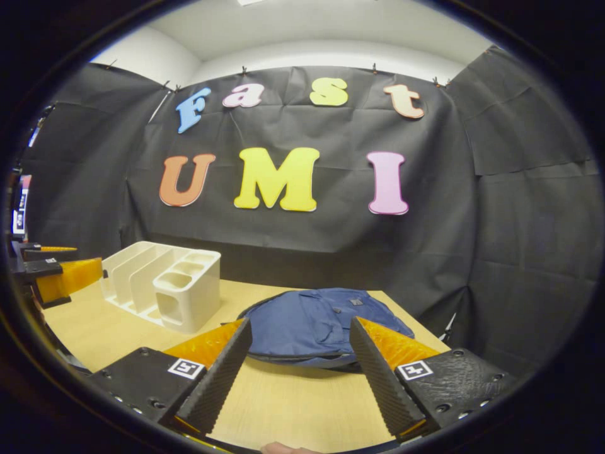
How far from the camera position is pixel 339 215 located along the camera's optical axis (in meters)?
0.844

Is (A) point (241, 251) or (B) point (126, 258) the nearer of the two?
(B) point (126, 258)

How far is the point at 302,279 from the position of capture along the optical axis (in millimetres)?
843

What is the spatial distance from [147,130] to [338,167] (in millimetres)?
1077

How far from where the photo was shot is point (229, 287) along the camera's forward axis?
780 millimetres

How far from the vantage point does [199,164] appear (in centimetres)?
91.5

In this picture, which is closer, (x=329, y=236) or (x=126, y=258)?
(x=126, y=258)

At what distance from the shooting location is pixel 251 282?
855 mm

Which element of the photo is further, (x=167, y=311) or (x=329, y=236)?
(x=329, y=236)

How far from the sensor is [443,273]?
0.753m

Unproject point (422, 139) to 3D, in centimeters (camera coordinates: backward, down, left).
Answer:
(-79.1, -49.3, -56.9)

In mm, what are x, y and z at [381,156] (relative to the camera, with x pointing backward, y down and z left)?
(-839, -365, -352)

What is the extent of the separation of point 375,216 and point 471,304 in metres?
0.654

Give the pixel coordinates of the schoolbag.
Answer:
[315, 331]

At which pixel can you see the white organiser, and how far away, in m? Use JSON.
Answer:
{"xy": [167, 284], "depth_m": 0.414}

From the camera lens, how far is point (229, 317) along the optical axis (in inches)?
20.45

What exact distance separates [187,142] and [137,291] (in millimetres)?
900

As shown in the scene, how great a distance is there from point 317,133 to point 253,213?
517 millimetres

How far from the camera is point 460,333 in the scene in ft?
2.017
